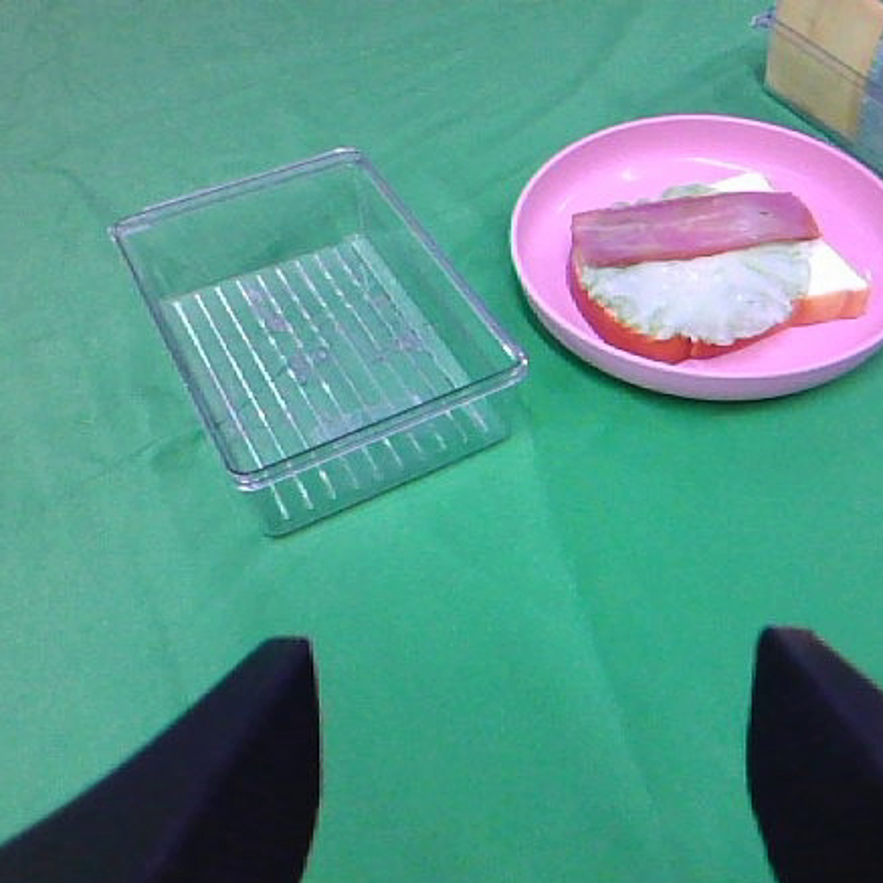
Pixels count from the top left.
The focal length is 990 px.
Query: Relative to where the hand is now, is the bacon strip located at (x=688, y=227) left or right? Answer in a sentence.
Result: Relative to my fingers, the bacon strip located at (x=688, y=227) is on my right.
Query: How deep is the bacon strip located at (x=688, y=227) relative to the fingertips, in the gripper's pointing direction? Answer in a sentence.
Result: Counting only the direction the gripper points, the bacon strip located at (x=688, y=227) is ahead of the jaw tips by 42.0 cm.
